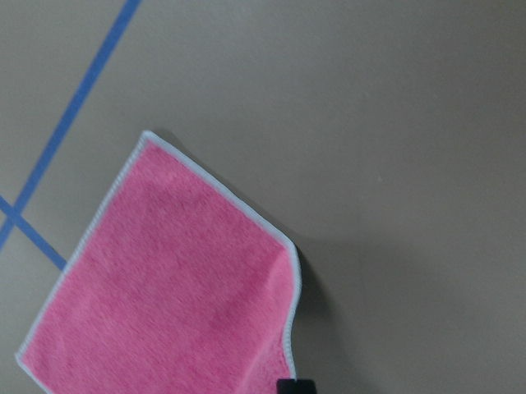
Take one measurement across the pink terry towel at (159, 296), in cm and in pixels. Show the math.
Physical size ≈ 19.1 cm
Edges: (76, 249), (294, 373)
Apparent size = √((294 − 76)² + (373 − 249)²) = 251 px
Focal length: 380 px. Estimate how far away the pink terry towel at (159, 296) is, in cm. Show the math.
Depth = focal length × physical size / apparent size = 380 × 19.1 / 251 = 28.9 cm
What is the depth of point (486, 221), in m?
0.22
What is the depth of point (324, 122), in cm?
23.9
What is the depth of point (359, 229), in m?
0.24
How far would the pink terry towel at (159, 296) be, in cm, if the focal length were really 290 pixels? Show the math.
Depth = focal length × physical size / apparent size = 290 × 19.1 / 251 = 22.1 cm
